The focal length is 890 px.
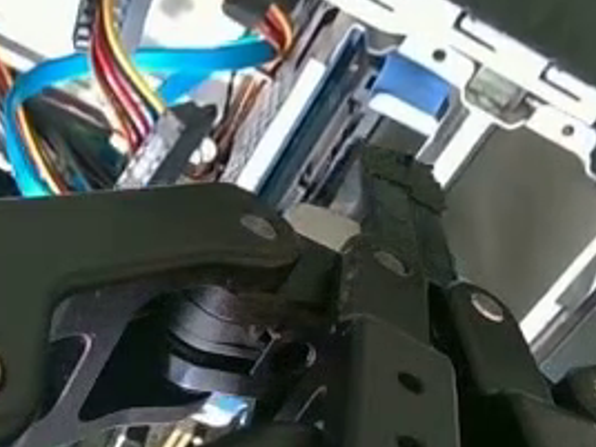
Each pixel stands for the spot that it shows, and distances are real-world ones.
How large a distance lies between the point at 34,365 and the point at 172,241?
0.03 m

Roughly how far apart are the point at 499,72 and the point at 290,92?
0.182 ft

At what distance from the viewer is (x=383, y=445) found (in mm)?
80

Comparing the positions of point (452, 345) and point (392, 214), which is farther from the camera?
point (392, 214)

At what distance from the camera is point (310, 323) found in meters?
0.11

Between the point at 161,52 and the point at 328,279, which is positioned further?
the point at 161,52

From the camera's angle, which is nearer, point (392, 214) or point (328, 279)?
point (328, 279)

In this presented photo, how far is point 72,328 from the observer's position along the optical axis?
9.2 centimetres

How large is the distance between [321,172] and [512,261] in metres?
0.10

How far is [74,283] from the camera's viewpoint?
0.09 metres

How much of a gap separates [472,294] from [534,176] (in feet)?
0.61

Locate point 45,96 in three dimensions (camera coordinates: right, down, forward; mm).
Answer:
(-90, -45, 319)

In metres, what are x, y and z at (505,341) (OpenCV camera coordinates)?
(0.029, 0.016, 0.121)

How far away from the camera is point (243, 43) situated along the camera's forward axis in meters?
0.26

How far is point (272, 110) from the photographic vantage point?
23.7 cm

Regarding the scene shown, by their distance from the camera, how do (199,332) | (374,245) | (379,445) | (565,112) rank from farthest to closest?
(565,112) > (374,245) > (199,332) > (379,445)

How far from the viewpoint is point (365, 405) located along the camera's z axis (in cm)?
8.4

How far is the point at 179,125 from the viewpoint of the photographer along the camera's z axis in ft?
0.59

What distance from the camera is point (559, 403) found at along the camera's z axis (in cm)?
11.7

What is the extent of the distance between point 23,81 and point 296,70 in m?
0.07

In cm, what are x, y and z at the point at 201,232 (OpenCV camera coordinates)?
(-1.2, 0.1, 10.7)

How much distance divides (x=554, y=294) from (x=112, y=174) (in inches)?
6.69

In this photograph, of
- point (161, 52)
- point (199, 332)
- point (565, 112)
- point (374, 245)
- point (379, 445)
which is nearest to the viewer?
point (379, 445)
